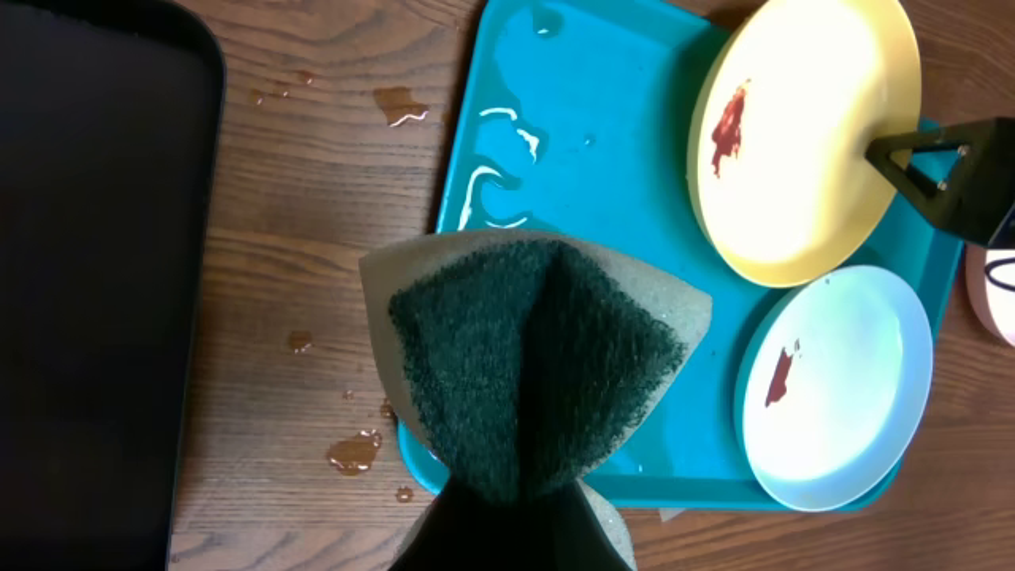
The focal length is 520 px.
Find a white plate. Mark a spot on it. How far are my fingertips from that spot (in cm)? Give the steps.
Where the fingertips would meet: pixel (504, 469), depth ≈ 9.5 cm
White plate: pixel (833, 383), depth ≈ 39.6 cm
Ahead = object depth − fingertip depth = 39.6 − 9.5 = 30.1 cm
Right of the fingertips ≈ 25.2 cm
Down from the fingertips ≈ 4.1 cm
Distance = √(ahead² + right² + down²) = √(30.1² + 25.2² + 4.1²) = 39.5 cm
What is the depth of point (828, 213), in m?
0.359
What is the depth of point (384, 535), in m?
0.302
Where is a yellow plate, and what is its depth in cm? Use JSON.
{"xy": [812, 84], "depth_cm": 33.4}
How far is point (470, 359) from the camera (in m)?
0.069
